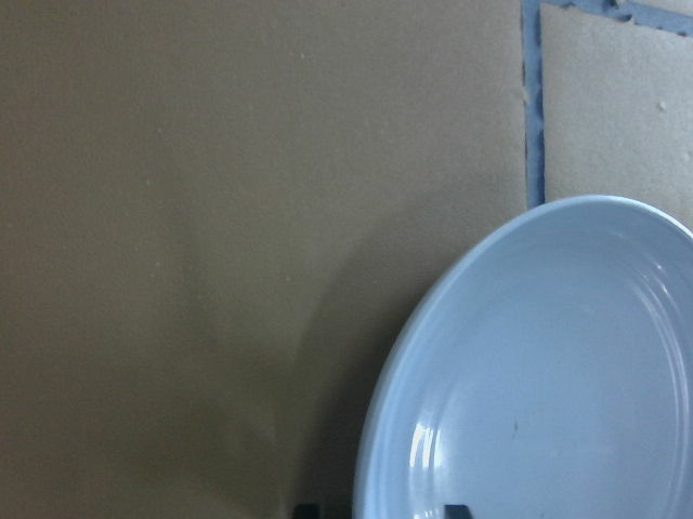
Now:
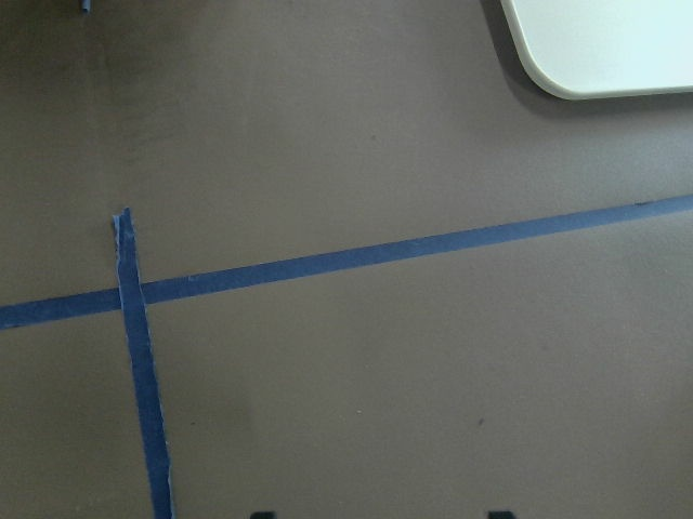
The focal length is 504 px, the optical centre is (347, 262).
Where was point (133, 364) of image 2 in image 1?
out of view
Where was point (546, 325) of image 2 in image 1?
out of view
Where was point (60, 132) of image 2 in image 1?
out of view
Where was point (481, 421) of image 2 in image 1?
out of view
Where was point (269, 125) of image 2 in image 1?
out of view
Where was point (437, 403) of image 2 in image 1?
out of view
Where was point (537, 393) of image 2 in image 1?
out of view
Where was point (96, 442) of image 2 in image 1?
out of view
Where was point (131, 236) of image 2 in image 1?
out of view
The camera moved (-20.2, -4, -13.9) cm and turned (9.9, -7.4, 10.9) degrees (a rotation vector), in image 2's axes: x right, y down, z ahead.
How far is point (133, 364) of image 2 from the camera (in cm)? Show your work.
Match in image 1: out of view, so can't triangulate
Depth ≈ 21.9 cm
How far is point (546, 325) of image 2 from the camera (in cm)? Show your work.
Match in image 1: out of view, so can't triangulate
Depth ≈ 27.9 cm
